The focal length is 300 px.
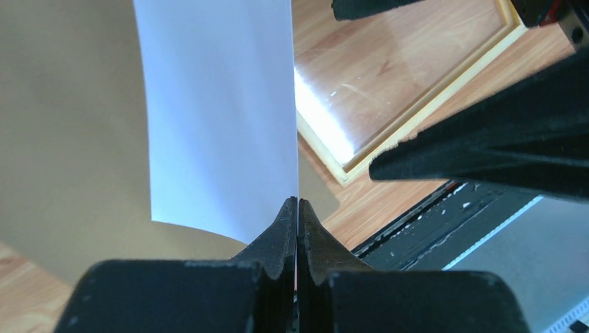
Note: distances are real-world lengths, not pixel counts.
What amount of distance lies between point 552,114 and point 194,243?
1.210 ft

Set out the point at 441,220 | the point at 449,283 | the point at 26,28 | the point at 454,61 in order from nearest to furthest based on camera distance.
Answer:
the point at 449,283 < the point at 26,28 < the point at 454,61 < the point at 441,220

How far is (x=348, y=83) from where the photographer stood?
368mm

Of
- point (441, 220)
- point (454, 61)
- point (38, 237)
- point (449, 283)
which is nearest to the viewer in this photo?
point (449, 283)

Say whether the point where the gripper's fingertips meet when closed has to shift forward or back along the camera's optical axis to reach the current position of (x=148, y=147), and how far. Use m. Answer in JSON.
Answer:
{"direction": "forward", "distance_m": 0.175}

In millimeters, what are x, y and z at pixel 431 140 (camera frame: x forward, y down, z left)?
(95, -9, -42)

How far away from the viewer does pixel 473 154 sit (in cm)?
9.5

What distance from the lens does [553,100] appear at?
71 millimetres

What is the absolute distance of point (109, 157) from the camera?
1.037 feet

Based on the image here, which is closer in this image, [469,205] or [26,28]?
[26,28]

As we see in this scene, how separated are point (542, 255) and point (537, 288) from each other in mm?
79

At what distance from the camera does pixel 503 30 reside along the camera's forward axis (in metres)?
0.400

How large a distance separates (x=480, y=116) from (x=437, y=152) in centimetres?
1.6

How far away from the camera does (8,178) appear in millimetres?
297

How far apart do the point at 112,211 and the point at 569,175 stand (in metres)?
0.383

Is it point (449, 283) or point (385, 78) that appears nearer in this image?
point (449, 283)

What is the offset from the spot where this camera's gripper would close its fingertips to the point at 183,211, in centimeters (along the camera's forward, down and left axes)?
(19.8, 3.1, 13.4)

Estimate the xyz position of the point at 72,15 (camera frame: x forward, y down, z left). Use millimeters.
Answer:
(275, -143, 211)

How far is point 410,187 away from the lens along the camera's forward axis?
1.448 feet

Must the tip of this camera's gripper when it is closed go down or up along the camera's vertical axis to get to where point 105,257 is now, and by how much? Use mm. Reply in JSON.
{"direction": "down", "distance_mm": 85}

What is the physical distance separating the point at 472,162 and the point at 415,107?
1.039 ft

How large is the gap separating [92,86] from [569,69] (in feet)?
1.164

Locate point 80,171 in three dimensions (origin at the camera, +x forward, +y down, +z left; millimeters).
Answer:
(313, 2, 231)

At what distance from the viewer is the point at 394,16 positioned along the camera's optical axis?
0.360m

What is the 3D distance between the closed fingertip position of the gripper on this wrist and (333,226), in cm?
28.4

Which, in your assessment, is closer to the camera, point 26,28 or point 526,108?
point 526,108

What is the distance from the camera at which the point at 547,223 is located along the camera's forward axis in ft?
1.794
